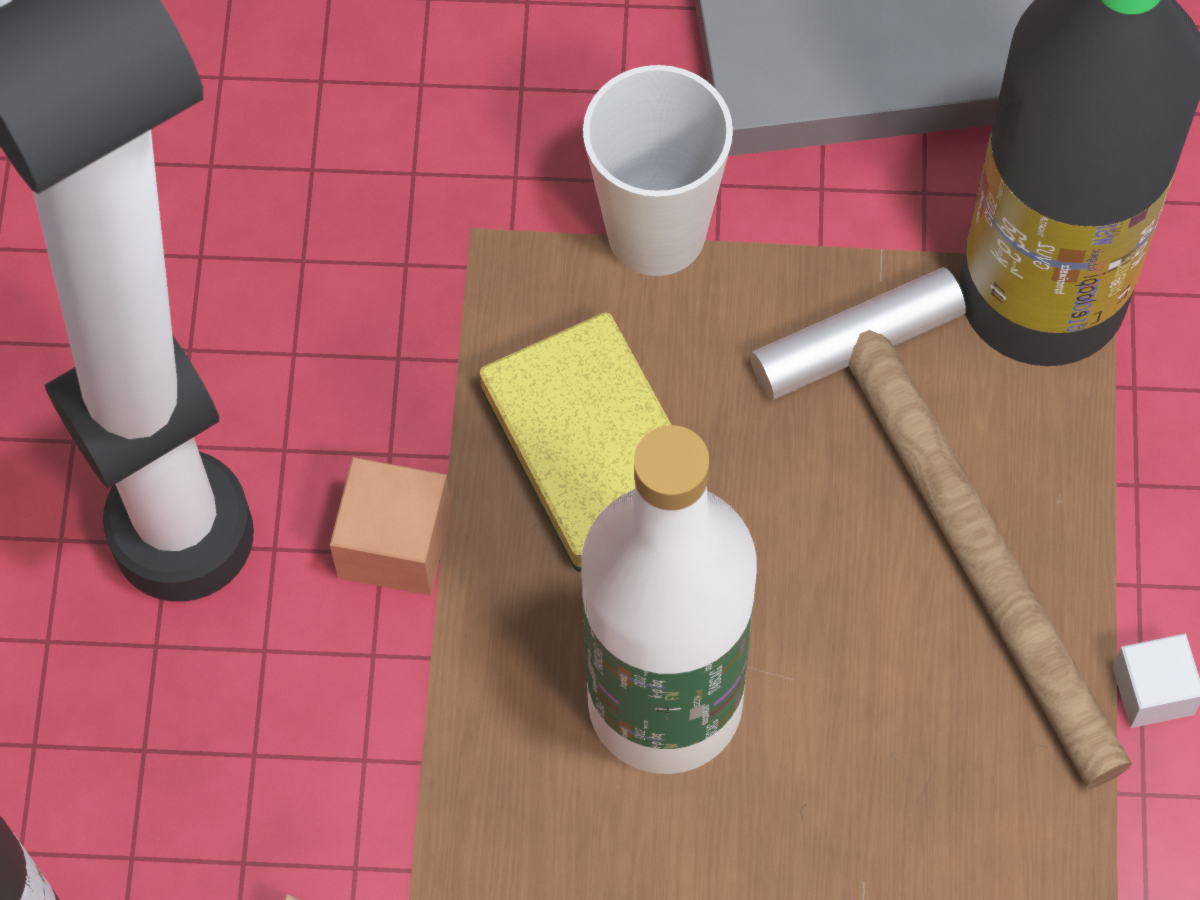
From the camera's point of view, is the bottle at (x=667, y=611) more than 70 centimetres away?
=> Yep.
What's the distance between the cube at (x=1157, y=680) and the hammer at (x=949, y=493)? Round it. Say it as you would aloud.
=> Fourteen centimetres.
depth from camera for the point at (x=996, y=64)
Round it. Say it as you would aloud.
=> One hundred fifty-seven centimetres.
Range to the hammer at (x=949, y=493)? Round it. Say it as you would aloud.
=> One hundred forty-eight centimetres.
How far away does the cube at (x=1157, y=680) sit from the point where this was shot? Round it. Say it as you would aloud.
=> One hundred forty-three centimetres.
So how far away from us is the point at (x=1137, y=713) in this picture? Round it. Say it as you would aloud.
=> One hundred forty-three centimetres.
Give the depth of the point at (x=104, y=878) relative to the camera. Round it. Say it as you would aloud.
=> One hundred forty-three centimetres.
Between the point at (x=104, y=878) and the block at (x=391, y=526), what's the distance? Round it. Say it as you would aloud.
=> Twenty-two centimetres.
